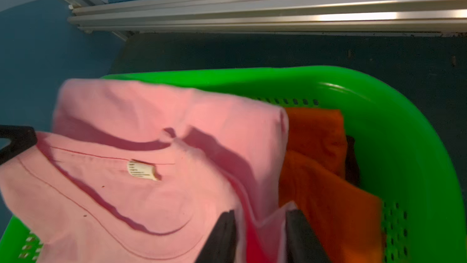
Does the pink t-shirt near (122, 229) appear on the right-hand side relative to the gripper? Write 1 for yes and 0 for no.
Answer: 0
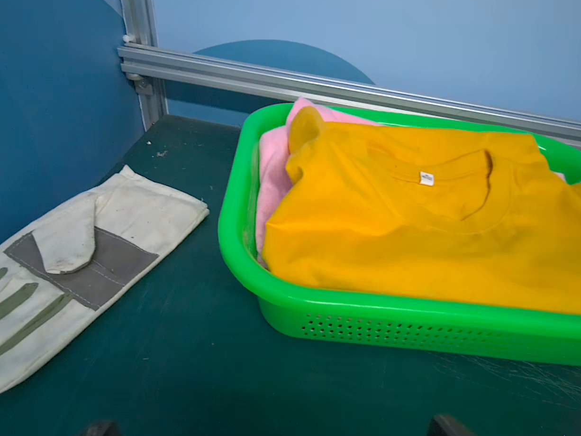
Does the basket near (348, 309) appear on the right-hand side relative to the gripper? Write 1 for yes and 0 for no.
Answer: 1
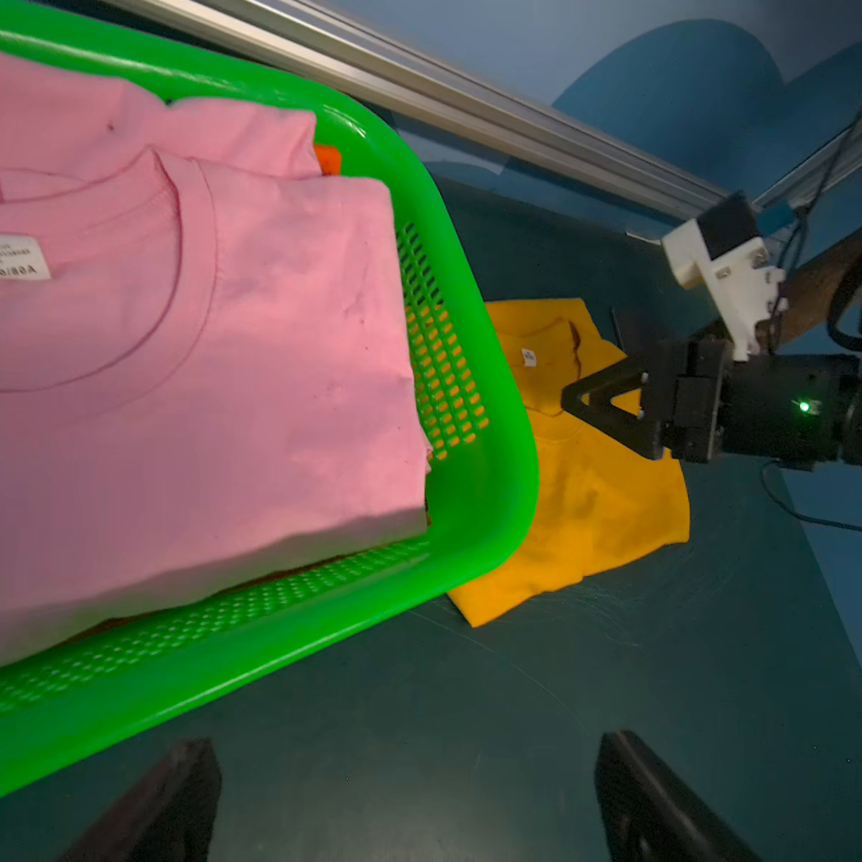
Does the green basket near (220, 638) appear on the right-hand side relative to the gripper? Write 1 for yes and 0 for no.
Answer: 0
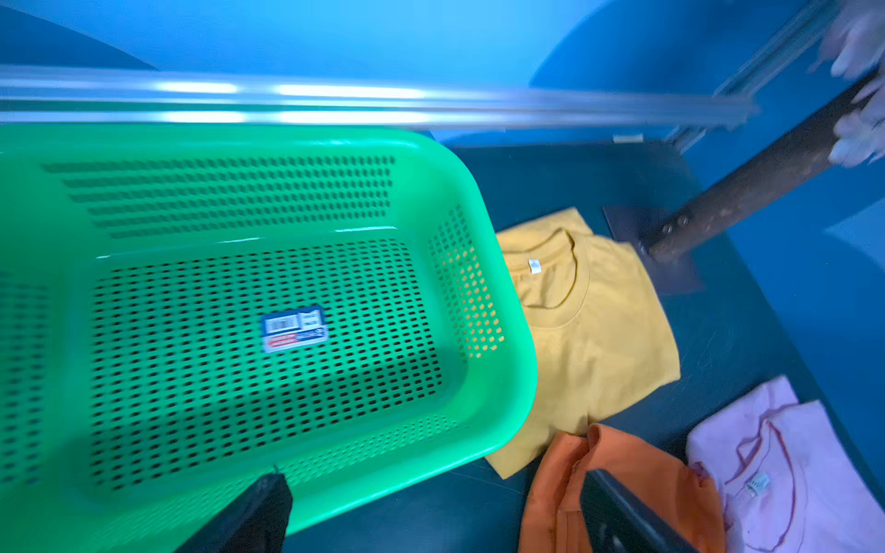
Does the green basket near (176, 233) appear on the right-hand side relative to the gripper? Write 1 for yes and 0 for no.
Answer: 0
